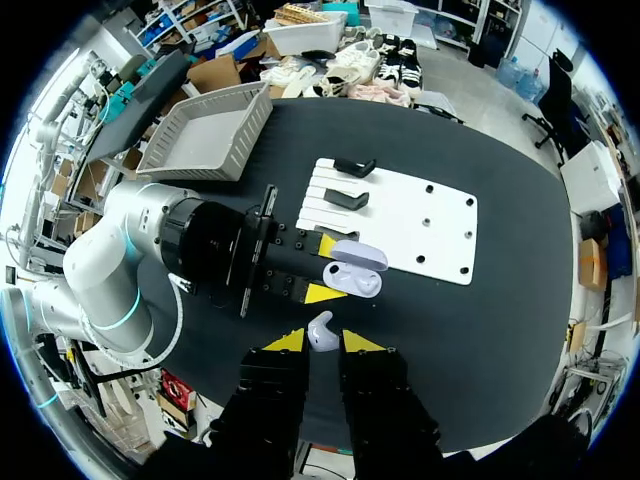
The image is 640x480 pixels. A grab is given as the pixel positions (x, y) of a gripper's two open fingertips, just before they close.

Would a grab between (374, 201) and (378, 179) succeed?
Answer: No

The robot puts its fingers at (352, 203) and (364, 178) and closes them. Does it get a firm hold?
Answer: No

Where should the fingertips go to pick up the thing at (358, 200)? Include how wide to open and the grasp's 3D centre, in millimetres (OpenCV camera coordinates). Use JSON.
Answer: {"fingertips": [[343, 216], [348, 192]], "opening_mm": 41, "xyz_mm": [34, -73, 321]}

